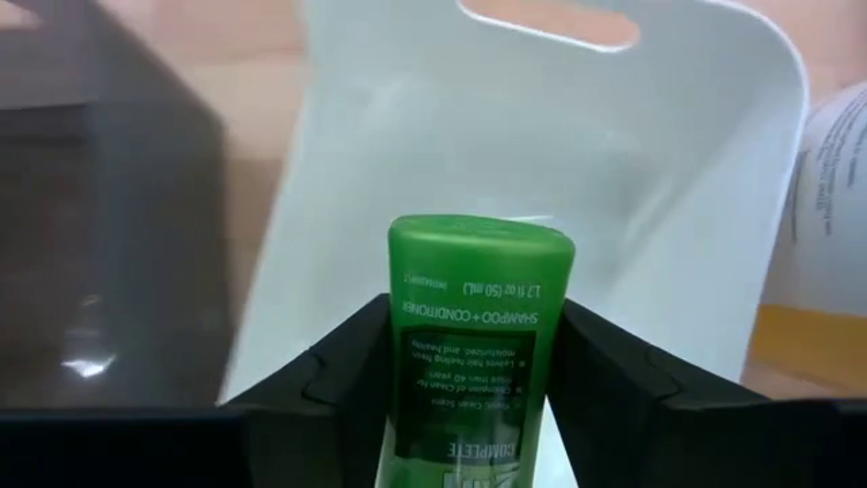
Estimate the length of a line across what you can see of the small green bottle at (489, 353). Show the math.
Physical size ≈ 2.9 cm
Opposite edges: (393, 349), (549, 356)
Size in pixels = √((549 − 393)² + (356 − 349)²) = 156 px
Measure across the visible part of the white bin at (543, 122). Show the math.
Physical size ≈ 18.2 cm
Opposite edges: (278, 199), (785, 199)
Size in pixels = 785 − 278 = 507 px
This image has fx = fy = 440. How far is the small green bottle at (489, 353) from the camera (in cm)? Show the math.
Depth = focal length × physical size ÷ size in pixels = 440 × 2.9 ÷ 156 = 8.2 cm
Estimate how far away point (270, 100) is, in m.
0.201
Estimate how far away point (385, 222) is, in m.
0.192
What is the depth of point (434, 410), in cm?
8.1
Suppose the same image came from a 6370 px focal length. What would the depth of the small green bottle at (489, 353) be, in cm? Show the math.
Depth = focal length × physical size ÷ size in pixels = 6370 × 2.9 ÷ 156 = 118.4 cm
